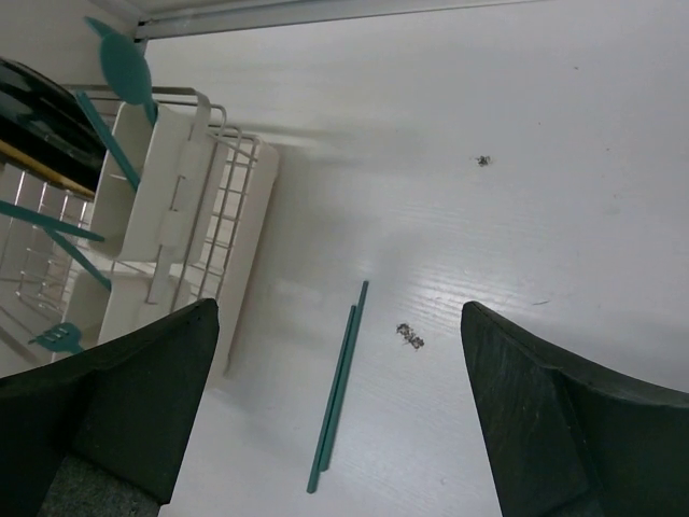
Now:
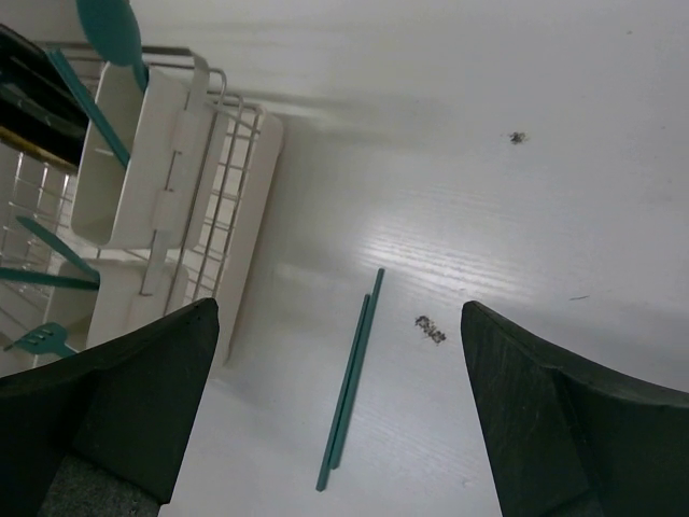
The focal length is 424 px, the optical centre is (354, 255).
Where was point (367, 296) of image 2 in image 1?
[353, 307]
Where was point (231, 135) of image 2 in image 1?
[231, 162]
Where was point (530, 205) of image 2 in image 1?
[496, 220]
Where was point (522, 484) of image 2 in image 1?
on the gripper
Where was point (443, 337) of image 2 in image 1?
[421, 343]
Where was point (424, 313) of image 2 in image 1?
[404, 321]
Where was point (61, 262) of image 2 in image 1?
[79, 273]
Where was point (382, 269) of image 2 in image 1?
[367, 282]
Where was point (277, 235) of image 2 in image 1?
[273, 253]
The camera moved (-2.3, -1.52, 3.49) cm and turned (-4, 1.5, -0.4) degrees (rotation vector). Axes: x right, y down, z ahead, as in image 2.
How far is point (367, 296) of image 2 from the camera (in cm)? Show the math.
Match in image 1: (353, 307)
Lens distortion: small
Corrected for the turn = (353, 307) rotated by (4, -1.5, 0.4) degrees = (342, 277)
Disparity in x = 342 − 367 = -25 px
Pixels from centre = 342 − 354 = -12 px
Depth = (focal length × move right − pixels from centre × move ahead) ÷ disparity = (424 × (-2.3) − (-12) × 3.49) ÷ (-25) = (-975.2 − (-41.88)) ÷ (-25) = -933.32 ÷ (-25) = 37.3 cm
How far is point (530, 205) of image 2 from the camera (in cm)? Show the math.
Match in image 1: (496, 220)
Lens distortion: small
Corrected for the turn = (496, 220) rotated by (4, -1.5, 0.4) degrees = (485, 191)
Disparity in x = 485 − 530 = -45 px
Pixels from centre = 485 − 354 = 131 px
Depth = (focal length × move right − pixels from centre × move ahead) ÷ disparity = (424 × (-2.3) − 131 × 3.49) ÷ (-45) = (-975.2 − 457.19) ÷ (-45) = -1432.39 ÷ (-45) = 31.8 cm
